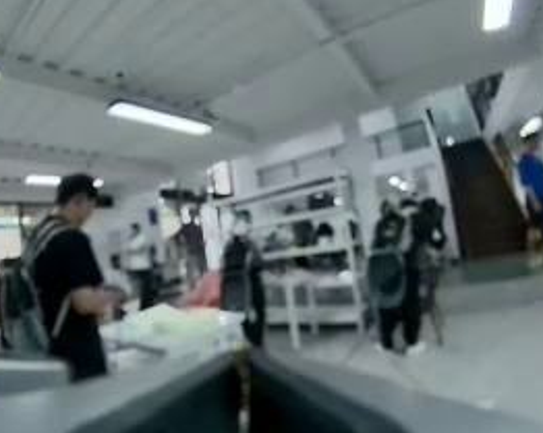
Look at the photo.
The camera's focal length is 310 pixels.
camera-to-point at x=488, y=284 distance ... 3.3 m
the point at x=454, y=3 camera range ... 2.2 m
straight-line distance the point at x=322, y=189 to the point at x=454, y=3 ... 2.5 m
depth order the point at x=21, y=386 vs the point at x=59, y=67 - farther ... The point at x=59, y=67
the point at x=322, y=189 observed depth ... 3.9 m
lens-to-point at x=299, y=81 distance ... 3.5 m
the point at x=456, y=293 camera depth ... 3.4 m
